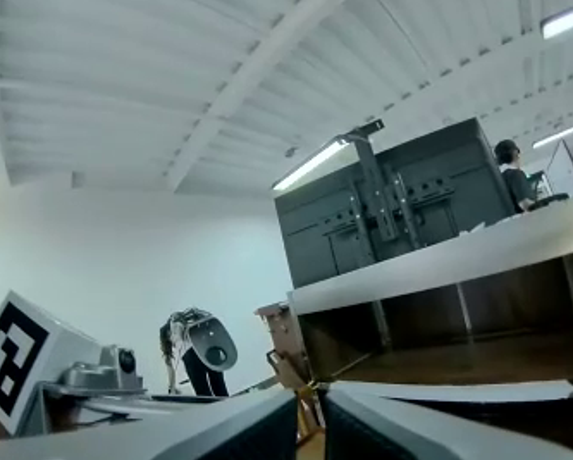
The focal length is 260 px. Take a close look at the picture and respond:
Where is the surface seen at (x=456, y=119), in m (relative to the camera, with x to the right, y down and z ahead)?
(2.475, -1.701, 3.307)

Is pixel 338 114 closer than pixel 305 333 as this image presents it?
No

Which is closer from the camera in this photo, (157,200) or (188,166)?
(188,166)

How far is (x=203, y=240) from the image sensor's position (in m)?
3.41

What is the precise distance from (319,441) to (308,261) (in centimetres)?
95.0

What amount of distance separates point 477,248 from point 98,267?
3.23 meters

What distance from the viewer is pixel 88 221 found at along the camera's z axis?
2643 millimetres

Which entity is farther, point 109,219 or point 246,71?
point 109,219

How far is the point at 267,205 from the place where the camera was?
4291 mm

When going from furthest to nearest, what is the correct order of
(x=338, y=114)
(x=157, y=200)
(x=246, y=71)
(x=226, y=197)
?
(x=226, y=197) > (x=157, y=200) > (x=338, y=114) > (x=246, y=71)

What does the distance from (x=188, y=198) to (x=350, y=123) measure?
2.33 meters

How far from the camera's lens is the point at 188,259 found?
3194mm

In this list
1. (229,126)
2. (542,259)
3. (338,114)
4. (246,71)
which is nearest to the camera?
(542,259)

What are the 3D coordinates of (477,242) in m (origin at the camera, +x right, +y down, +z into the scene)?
(0.328, 0.014, 0.382)

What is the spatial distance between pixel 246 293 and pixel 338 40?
303.9 centimetres

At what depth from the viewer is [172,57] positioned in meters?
1.77

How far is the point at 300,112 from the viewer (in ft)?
9.04

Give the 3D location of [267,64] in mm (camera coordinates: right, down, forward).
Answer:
(-159, -1259, 1850)

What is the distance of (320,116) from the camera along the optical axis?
288.1 cm

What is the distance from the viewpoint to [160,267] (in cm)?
294.6

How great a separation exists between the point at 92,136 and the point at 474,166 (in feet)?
10.12

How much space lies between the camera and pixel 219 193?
3851 mm

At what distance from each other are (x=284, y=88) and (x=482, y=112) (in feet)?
10.00
